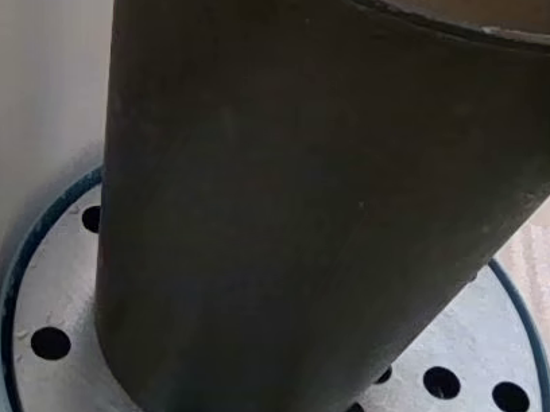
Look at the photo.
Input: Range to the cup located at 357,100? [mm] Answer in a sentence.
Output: From the lens, the cup located at 357,100 is about 91 mm away.
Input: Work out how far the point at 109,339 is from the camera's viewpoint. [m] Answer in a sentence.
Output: The range from the camera to the point at 109,339 is 0.163 m.
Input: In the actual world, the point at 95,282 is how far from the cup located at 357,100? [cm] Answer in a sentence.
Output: In the real scene, the point at 95,282 and the cup located at 357,100 are separated by 10.5 cm, point to point.
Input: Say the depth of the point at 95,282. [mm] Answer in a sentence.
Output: The z-distance from the camera to the point at 95,282 is 181 mm.
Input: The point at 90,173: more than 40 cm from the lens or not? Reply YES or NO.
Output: NO
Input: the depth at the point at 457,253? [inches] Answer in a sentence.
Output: The camera is separated from the point at 457,253 by 4.6 in.
